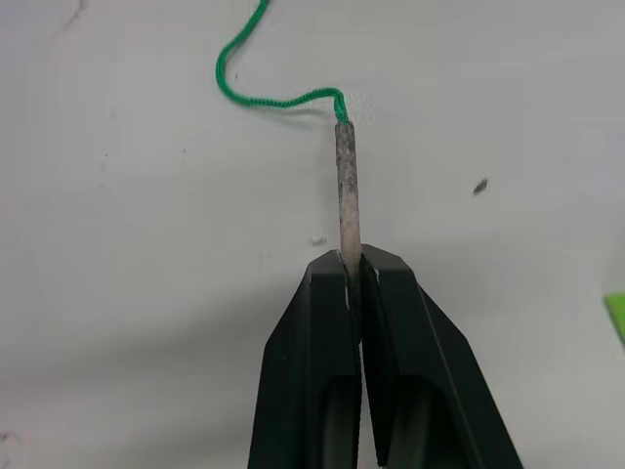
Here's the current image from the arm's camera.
The spot at (185, 155) sits 12.0 cm from the camera.
From the viewpoint of this photo, the spot at (326, 297) is 7.0 cm away.
The picture puts the spot at (235, 324) at a depth of 10.3 cm.
Measured from the camera, the closer of the spot at (437, 336) and the spot at (356, 241) is the spot at (437, 336).
The segment joining the spot at (215, 249) and the spot at (326, 297) has a length of 5.2 cm.
The distance from the camera to the spot at (215, 253) is 11.2 cm.
The z-distance from the camera to the spot at (215, 249) is 11.2 cm.
